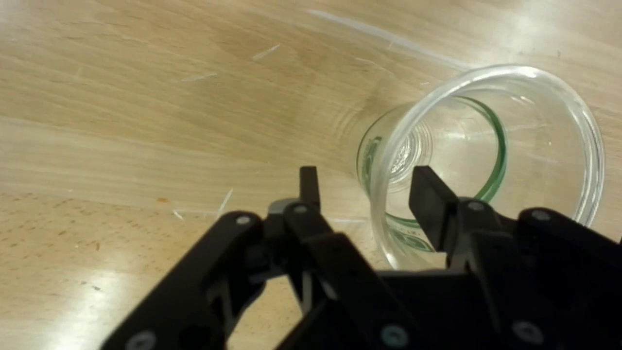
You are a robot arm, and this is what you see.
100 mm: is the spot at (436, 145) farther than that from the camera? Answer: yes
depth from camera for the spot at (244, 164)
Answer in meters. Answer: About 0.228 m.
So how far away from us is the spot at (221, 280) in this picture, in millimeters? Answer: I'd say 99 mm.
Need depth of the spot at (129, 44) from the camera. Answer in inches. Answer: That's 7.8 in.
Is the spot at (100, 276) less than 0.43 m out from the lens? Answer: yes
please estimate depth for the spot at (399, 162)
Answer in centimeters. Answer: Roughly 24.6 cm from the viewpoint.
